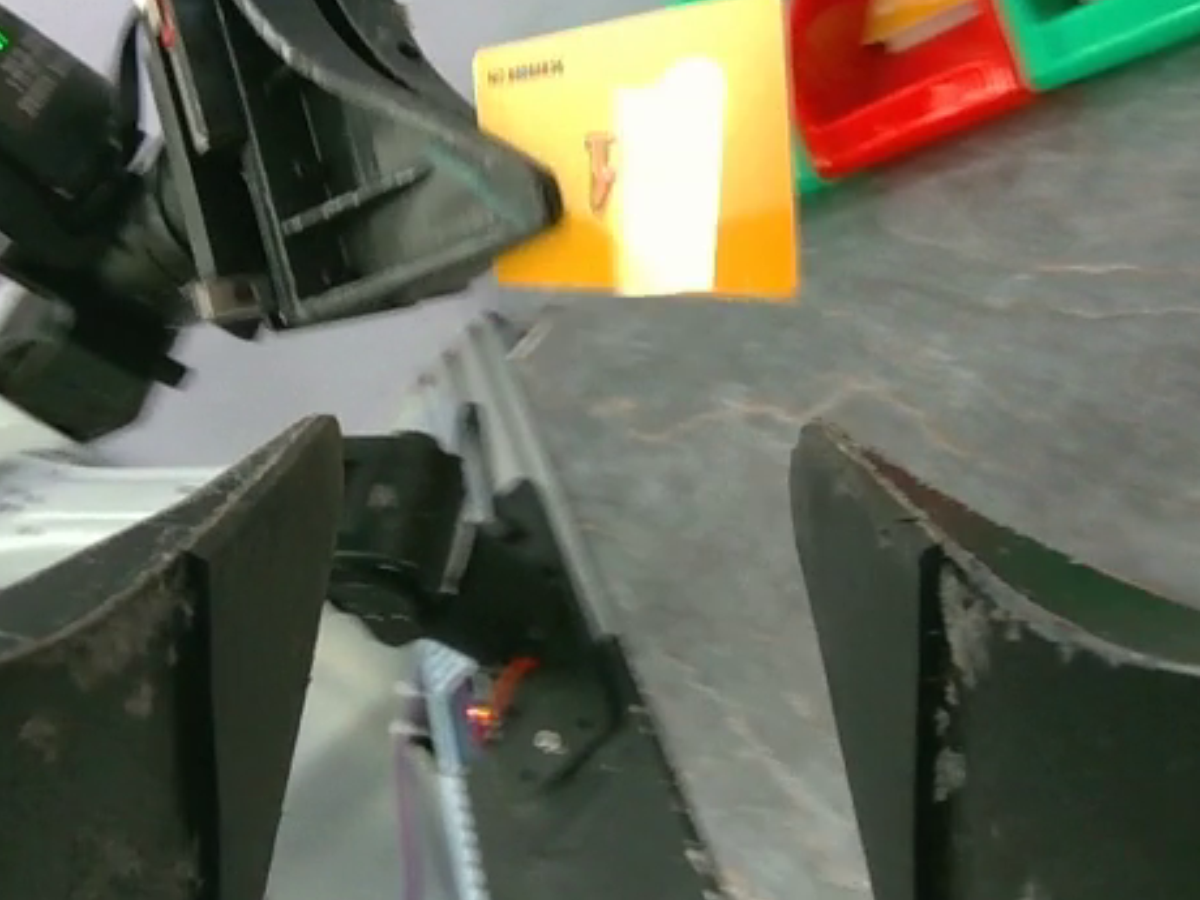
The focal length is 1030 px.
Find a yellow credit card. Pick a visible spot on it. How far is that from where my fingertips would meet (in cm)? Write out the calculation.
Where the fingertips would meet: at (562, 443), depth ≈ 14.9 cm
Yellow credit card: at (653, 116), depth ≈ 19.9 cm
Ahead = object depth - fingertip depth = 19.9 - 14.9 = 5.0 cm
Right of the fingertips ≈ 1.7 cm
Down from the fingertips ≈ -5.8 cm
Distance = √(ahead² + right² + down²) = √(5.0² + 1.7² + (-5.8)²) = 7.8 cm
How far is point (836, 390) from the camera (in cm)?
49.9
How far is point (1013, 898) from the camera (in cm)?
7.6
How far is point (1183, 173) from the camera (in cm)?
42.4
